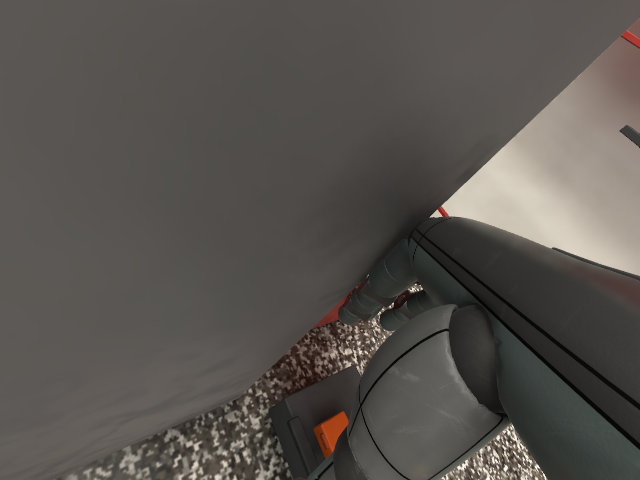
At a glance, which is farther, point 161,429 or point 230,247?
point 161,429

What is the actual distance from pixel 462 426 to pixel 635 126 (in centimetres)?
160.2

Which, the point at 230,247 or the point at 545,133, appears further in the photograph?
the point at 545,133

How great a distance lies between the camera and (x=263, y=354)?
0.776 ft

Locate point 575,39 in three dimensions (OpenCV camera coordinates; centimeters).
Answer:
(6.9, -5.4, 8.8)

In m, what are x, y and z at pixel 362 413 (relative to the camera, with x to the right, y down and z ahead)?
(0.012, 0.050, 0.095)

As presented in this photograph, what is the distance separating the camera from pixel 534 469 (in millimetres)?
493

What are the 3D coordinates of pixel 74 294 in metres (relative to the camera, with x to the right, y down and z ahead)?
(-0.061, 0.013, 0.081)

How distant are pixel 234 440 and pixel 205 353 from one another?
226mm

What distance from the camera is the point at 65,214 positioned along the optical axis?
0.197 ft

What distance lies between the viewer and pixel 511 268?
8.1 cm

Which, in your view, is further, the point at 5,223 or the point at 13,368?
the point at 13,368

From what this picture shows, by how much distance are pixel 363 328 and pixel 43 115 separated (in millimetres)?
497

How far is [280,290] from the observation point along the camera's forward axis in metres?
0.144

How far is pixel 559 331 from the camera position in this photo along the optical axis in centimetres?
6.2

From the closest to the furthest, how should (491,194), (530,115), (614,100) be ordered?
1. (530,115)
2. (614,100)
3. (491,194)

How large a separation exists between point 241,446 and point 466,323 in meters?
0.341

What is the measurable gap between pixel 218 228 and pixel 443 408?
0.234 ft

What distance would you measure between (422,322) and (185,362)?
131 mm

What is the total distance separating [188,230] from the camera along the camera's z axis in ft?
0.263

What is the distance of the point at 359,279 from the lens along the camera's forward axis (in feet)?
0.616

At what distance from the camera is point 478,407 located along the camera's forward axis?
0.249 ft

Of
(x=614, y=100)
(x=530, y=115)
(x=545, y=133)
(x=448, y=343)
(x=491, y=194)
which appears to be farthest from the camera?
(x=491, y=194)
